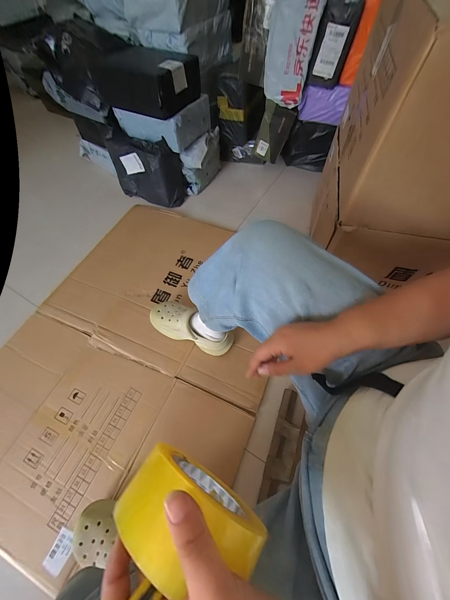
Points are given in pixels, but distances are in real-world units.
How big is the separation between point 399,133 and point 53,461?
1084 mm

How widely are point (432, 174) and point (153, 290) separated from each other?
832mm

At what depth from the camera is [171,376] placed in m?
0.76

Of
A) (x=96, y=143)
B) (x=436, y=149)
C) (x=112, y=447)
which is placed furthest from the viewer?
(x=96, y=143)

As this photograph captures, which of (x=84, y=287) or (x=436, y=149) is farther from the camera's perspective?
(x=84, y=287)

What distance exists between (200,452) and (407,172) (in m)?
0.81

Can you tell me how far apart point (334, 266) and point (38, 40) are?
5.001 ft

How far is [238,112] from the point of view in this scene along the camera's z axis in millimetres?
1094

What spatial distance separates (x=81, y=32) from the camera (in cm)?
105.4

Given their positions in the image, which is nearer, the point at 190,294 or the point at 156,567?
the point at 156,567

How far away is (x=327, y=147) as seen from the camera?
1.16 m

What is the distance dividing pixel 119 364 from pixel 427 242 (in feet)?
3.05

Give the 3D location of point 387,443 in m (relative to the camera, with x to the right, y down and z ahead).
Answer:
(0.150, 0.132, 0.223)

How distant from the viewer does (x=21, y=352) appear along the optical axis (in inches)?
32.15

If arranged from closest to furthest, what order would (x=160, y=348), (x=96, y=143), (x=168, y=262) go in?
(x=160, y=348) < (x=168, y=262) < (x=96, y=143)

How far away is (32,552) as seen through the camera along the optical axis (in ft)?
1.86

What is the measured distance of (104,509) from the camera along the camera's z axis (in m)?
0.55

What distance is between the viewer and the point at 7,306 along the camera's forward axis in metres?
1.01

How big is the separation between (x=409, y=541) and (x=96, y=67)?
58.25 inches

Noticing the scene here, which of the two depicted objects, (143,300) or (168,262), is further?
(168,262)

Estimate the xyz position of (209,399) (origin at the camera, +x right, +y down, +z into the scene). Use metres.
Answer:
(-0.046, 0.299, 0.723)

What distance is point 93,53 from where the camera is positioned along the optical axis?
37.49 inches

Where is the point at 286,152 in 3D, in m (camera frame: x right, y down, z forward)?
(0.307, -0.738, 1.208)
